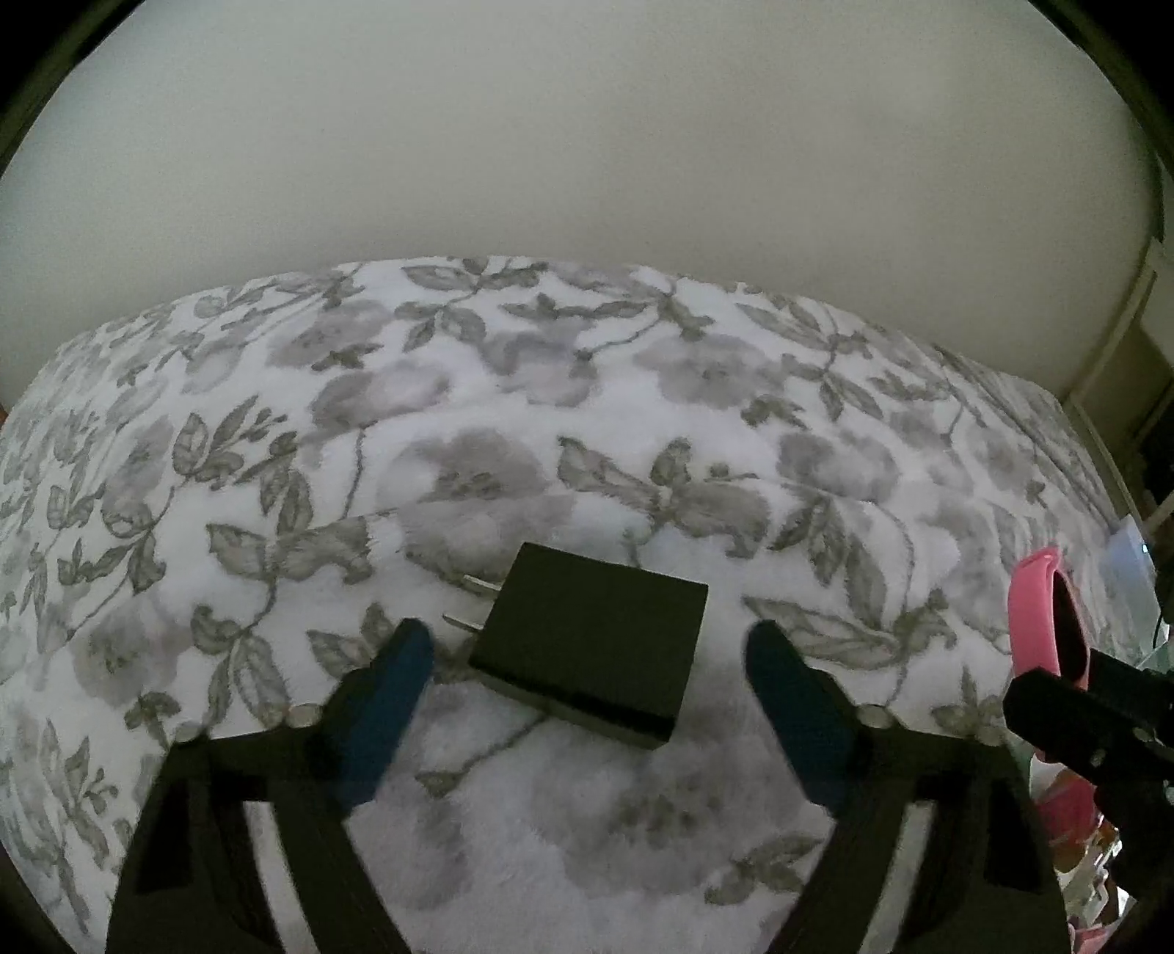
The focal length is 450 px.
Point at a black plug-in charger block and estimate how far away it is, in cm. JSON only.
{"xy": [591, 643], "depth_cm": 10.4}
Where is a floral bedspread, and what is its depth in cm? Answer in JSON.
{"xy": [514, 412], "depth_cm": 18.2}
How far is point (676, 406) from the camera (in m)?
0.19
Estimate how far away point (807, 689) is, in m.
0.08
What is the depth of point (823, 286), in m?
0.29
